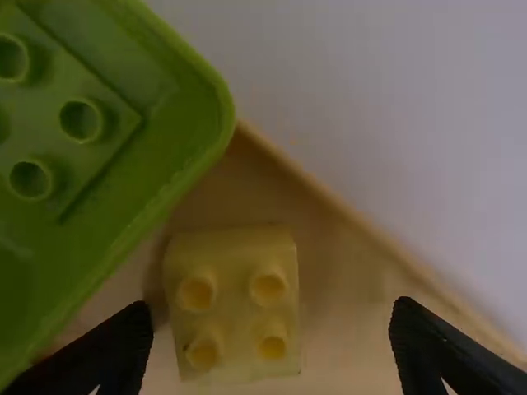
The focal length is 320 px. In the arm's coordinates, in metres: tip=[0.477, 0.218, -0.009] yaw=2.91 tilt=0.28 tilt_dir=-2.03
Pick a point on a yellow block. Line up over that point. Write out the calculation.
Yellow block: pixel (235, 305)
Where the gripper would land: (272, 317)
Gap right in the picture: about -0.011 m
Gap up in the picture: about 0.011 m
Picture right, in the arm's axes = (cos(yaw), sin(yaw)) = (cos(2.91), sin(2.91)) = (-0.973, 0.230)
Picture up, in the arm's axes = (-sin(yaw), cos(yaw)) = (-0.230, -0.973)
Move = gap right * picture right + gap up * picture up = -0.011 * (-0.973, 0.230) + 0.011 * (-0.230, -0.973) = (0.008, -0.013) m
Goal = tip + move = (0.477, 0.218) + (0.008, -0.013) = (0.485, 0.205) m
Distance to move = sqrt(0.008^2 + (-0.013)^2) = 0.015 m
Lined up to begin with (within 0.02 m)? 0.015 < 0.02, so yes
